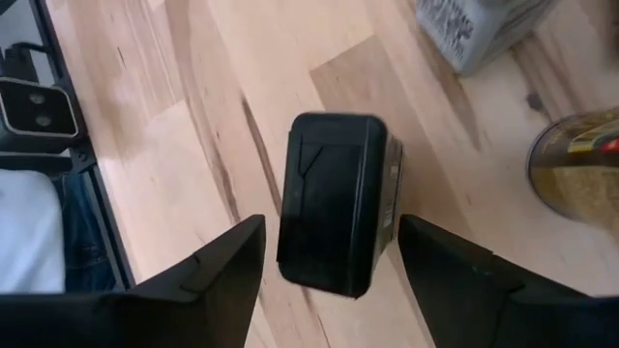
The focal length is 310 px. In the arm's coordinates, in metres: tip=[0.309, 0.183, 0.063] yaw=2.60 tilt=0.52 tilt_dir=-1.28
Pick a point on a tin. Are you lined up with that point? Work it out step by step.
Tin: pixel (329, 202)
Spot straight below the gripper: (338, 227)
Offset right in the image ≈ 0.003 m
Offset up in the image ≈ 0.010 m
Image right, in the arm's axes = (cos(yaw), sin(yaw)) = (cos(2.60), sin(2.60)) = (-0.857, 0.516)
Image up, in the arm's axes = (-sin(yaw), cos(yaw)) = (-0.516, -0.857)
Move = offset right * image right + offset up * image up = 0.003 * (-0.857, 0.516) + 0.010 * (-0.516, -0.857) = (-0.008, -0.007) m
Target = tip + move = (0.309, 0.183) + (-0.008, -0.007) = (0.301, 0.176) m
Length of the move = sqrt((-0.008)^2 + (-0.007)^2) = 0.011 m
Lined up (within 0.02 m)? 0.011 < 0.02, so yes
